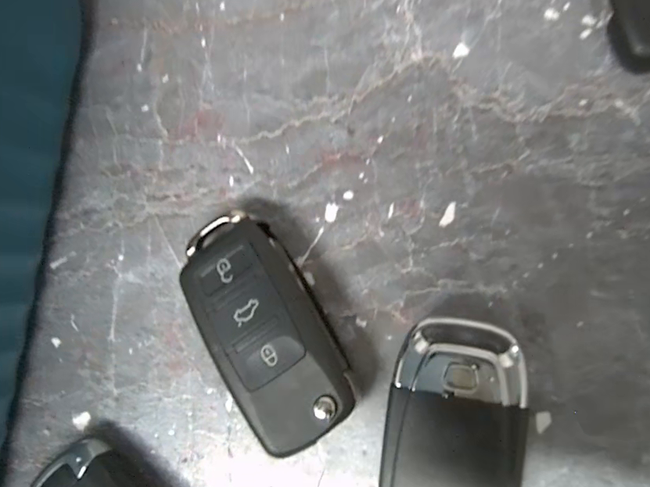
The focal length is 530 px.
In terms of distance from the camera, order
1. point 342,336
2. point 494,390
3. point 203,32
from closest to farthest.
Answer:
1. point 494,390
2. point 342,336
3. point 203,32

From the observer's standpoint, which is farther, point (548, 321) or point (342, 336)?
point (342, 336)

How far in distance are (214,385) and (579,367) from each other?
115 millimetres

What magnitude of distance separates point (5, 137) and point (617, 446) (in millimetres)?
196

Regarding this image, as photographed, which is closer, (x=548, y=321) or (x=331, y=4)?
(x=548, y=321)

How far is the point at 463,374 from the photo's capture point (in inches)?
5.35

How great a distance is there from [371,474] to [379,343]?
37mm

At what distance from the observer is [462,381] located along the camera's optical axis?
13.6cm

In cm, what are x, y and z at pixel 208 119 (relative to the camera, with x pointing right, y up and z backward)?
(-3.7, 3.8, -18.6)

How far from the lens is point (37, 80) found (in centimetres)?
18.0

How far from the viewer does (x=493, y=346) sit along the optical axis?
13.7cm

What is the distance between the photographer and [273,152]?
0.579ft

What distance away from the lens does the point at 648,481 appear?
132 millimetres

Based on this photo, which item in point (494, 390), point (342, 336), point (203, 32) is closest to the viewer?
point (494, 390)

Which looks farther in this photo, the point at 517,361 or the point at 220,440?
the point at 220,440

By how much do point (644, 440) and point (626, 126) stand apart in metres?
0.082

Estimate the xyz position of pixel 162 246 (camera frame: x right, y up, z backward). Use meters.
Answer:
(-0.054, -0.002, -0.190)

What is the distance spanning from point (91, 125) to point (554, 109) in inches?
6.23

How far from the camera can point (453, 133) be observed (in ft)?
0.511

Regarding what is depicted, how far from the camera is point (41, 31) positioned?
0.587 feet

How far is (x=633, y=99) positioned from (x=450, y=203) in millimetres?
58

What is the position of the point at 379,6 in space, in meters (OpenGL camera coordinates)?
(0.018, 0.068, -0.166)

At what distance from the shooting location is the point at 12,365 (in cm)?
19.4
